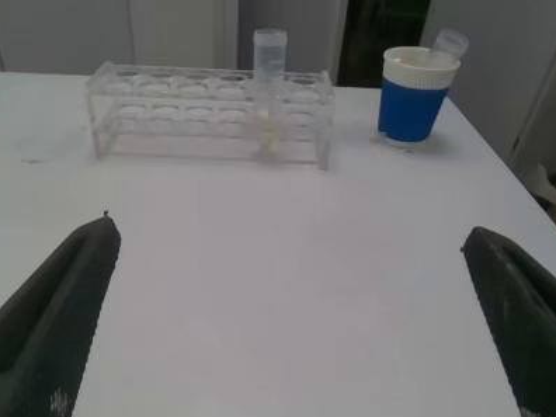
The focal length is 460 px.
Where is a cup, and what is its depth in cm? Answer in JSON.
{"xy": [417, 82], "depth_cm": 45.9}
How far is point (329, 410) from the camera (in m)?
0.25
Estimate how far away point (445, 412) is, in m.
0.25
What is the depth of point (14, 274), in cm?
32.8
